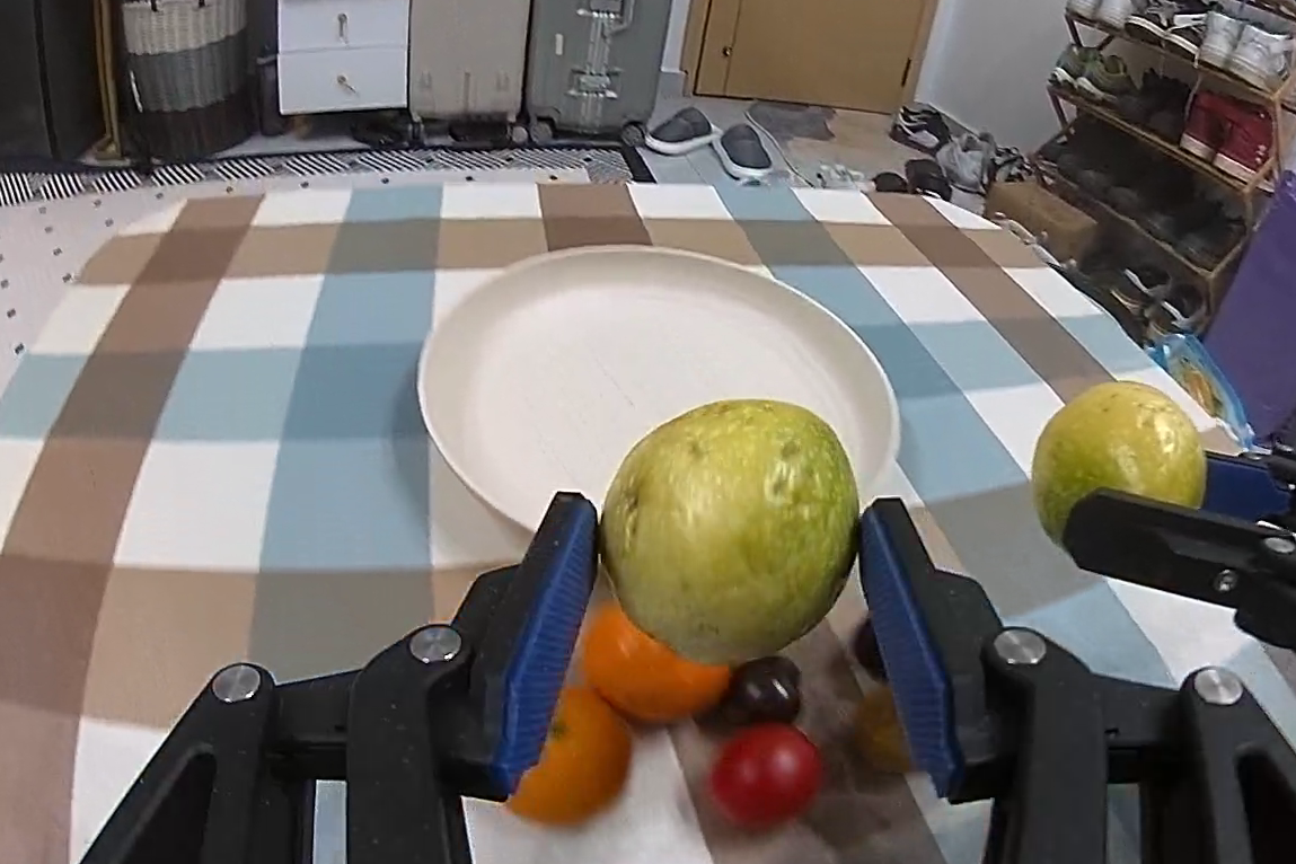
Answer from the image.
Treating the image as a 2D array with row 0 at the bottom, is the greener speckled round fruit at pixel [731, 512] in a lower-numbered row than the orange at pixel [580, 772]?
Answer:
No.
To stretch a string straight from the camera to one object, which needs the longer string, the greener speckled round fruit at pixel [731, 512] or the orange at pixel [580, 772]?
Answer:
The orange.
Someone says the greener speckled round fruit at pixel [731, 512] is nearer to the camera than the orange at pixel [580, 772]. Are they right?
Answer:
Yes.
